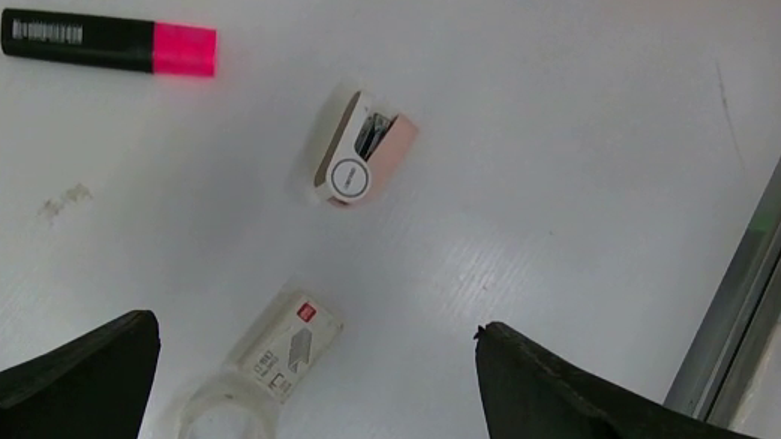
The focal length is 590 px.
Question: Are the gripper fingertips closer than 100 mm to the pink-capped highlighter near (138, 45)?
Answer: No

